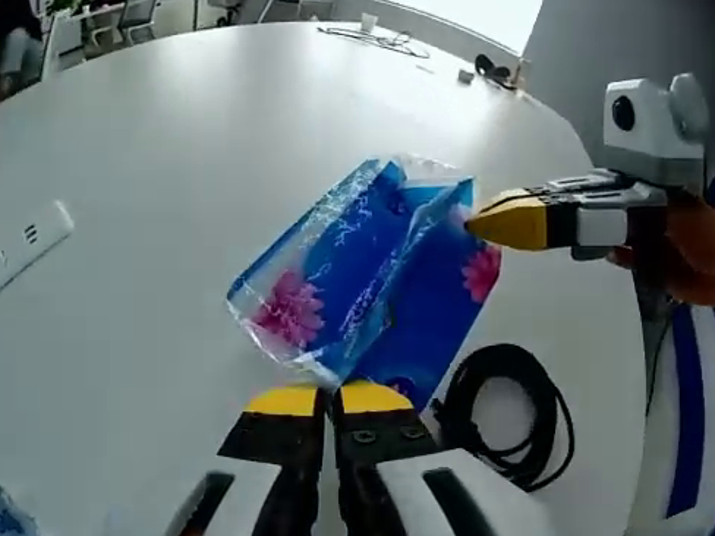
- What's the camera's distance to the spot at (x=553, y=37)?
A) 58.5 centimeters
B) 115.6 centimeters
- B
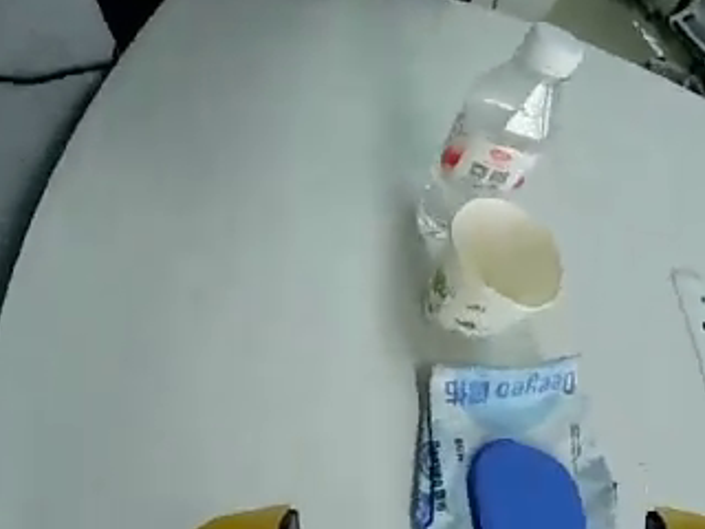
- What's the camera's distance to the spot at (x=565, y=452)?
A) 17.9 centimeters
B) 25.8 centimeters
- B
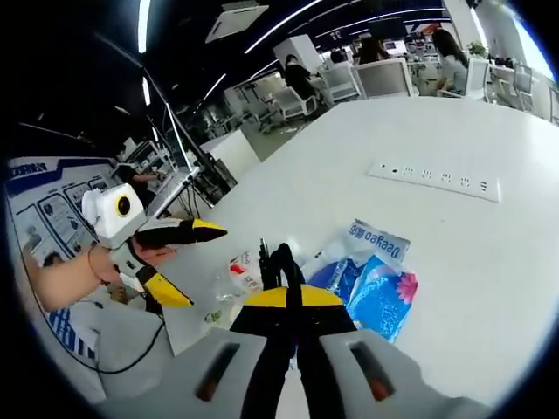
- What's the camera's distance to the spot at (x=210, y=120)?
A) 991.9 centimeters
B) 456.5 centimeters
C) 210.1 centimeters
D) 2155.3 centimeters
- B
